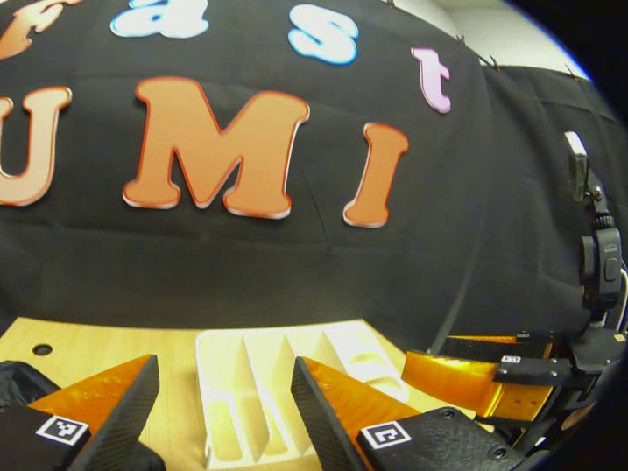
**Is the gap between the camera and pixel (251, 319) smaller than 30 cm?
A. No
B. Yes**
A

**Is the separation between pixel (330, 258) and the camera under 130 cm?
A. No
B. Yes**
B

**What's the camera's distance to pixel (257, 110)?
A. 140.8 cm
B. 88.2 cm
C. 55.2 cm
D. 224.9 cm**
C

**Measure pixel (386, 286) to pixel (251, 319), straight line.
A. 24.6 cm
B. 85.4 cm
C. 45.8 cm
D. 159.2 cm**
C

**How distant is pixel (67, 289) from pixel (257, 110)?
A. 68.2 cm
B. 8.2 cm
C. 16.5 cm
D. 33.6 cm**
A

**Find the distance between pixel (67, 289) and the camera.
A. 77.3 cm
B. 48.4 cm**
B

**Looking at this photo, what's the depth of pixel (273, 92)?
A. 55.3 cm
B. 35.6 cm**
A

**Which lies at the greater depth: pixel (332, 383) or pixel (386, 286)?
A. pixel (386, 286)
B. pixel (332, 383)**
A

